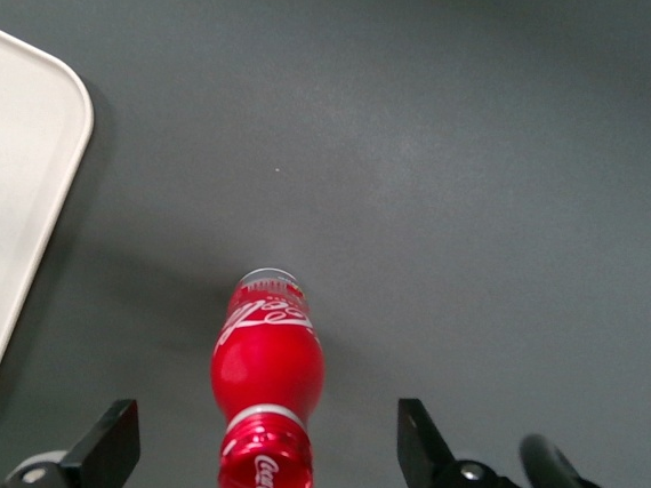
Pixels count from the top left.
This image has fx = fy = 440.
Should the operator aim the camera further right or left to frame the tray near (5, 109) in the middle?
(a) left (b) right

a

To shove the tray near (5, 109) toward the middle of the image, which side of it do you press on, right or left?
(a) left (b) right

a

